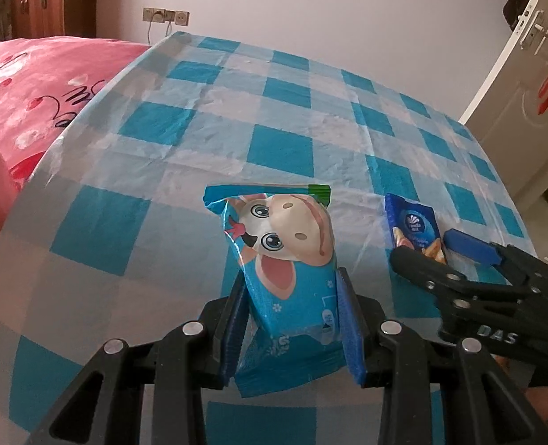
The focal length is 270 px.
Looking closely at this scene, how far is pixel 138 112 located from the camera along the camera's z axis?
0.690 feet

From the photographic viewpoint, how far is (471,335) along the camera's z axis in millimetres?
98

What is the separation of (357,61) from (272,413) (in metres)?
1.477

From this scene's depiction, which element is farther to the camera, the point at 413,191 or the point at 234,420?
the point at 413,191

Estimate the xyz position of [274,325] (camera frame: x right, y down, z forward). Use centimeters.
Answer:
(0.0, 3.8, 9.7)

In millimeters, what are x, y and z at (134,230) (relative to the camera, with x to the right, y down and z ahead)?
(-85, 6, 151)

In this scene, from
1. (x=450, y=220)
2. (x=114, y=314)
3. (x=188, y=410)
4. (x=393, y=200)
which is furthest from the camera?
(x=450, y=220)

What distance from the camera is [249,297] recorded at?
0.107 m

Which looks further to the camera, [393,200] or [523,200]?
[523,200]

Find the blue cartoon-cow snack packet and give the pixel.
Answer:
(285, 268)

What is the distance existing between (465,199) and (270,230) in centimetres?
27.8

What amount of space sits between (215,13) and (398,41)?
98.1 centimetres

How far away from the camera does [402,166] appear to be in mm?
266

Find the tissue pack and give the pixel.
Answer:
[414, 229]

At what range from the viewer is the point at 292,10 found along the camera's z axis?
105.1 cm

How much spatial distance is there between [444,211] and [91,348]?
0.312m

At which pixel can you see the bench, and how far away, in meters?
(162, 130), 0.205 meters

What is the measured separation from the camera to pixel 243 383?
10.3 centimetres

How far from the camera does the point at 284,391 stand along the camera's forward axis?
0.121 meters

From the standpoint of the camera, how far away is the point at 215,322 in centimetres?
8.7

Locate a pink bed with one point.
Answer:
(42,86)
